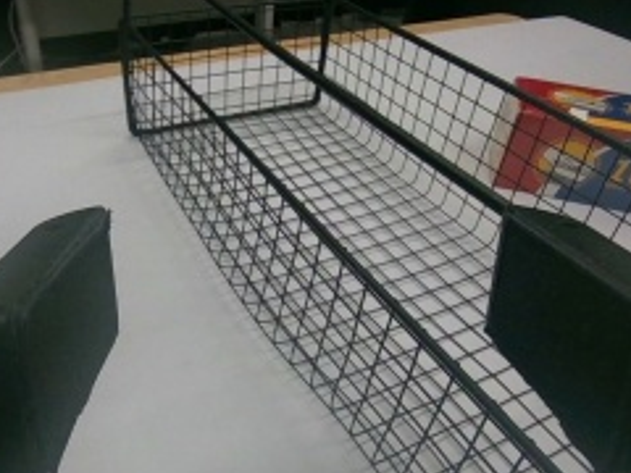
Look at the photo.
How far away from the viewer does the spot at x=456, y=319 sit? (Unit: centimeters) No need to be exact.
About 27 cm.
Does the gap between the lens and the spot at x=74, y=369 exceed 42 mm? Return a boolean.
True
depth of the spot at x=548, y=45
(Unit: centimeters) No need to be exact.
About 63 cm.
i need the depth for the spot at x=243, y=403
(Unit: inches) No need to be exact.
About 9 in.
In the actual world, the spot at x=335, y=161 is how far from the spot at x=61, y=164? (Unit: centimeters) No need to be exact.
About 17 cm.
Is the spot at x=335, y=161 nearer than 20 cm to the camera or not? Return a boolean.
False
